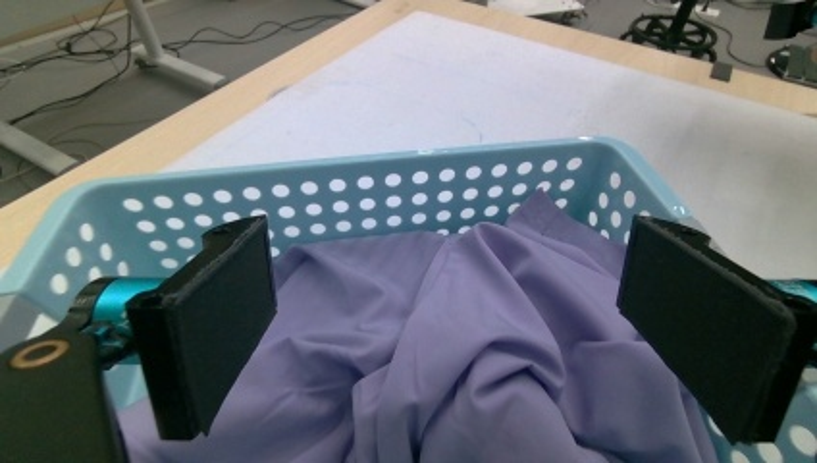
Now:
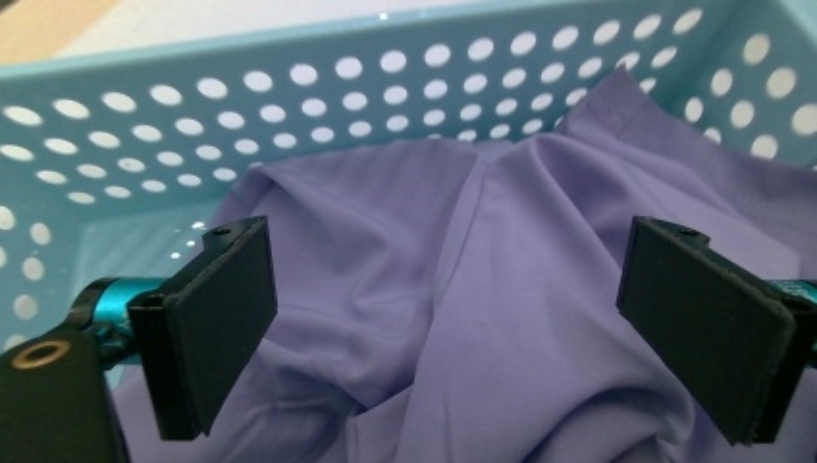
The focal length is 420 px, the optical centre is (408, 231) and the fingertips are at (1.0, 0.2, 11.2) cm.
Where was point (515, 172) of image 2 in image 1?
[467, 246]
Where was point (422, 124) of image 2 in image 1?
[411, 222]
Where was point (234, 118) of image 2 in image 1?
[288, 211]
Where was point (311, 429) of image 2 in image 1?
[326, 409]
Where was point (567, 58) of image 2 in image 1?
[503, 183]
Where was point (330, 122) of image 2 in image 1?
[350, 217]
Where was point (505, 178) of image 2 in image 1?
[461, 250]
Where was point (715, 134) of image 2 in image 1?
[605, 233]
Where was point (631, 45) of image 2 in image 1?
[542, 177]
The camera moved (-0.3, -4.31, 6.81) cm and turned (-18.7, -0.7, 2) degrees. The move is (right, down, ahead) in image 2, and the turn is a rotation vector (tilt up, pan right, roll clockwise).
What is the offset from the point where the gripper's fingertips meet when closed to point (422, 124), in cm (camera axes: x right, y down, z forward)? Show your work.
Match in image 1: (411, 222)
Lens distortion: small
Corrected for the turn = (411, 222) rotated by (18.7, 0.7, -2) degrees = (414, 79)
Shift in y = 79 - 124 = -45 px
Pixels from centre = 79 - 231 = -152 px
Depth = (focal length × move down - pixels from centre × move ahead) / shift = (420 × (-4.31) - (-152) × 6.81) / (-45) = (-1810.2 - (-1035.12)) / (-45) = -775.08 / (-45) = 17.2 cm
Right of the camera = (x - centre x) × depth / focal length = (422 - 408) × 17.2 / 420 = 0.6 cm
Down from the camera = (y - centre y) × depth / focal length = (124 - 231) × 17.2 / 420 = -4.4 cm
From the fingertips = (right, down, depth) - fingertips = (0.6, -4.4, 17.2) - (1.0, 0.2, 11.2) = (-0.4, -4.6, 6.0) cm
Between the fingers? no
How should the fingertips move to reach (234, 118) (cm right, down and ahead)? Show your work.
Match in image 1: (288, 211)
Lens distortion: small
Corrected for the turn = (288, 211) rotated by (18.7, 0.7, -2) degrees = (282, 71)
Shift in x = 282 - 234 = 48 px
Pixels from centre = 282 - 408 = -126 px
Depth = (focal length × move right - pixels from centre × move ahead) / shift = (420 × (-0.3) - (-126) × 6.81) / 48 = (-126 - (-858.06)) / 48 = 732.06 / 48 = 15.3 cm
Right of the camera = (x - centre x) × depth / focal length = (234 - 408) × 15.3 / 420 = -6.3 cm
Down from the camera = (y - centre y) × depth / focal length = (118 - 231) × 15.3 / 420 = -4.1 cm
From the fingertips = (right, down, depth) - fingertips = (-6.3, -4.1, 15.3) - (1.0, 0.2, 11.2) = (-7.3, -4.3, 4.1) cm
Between the fingers? no
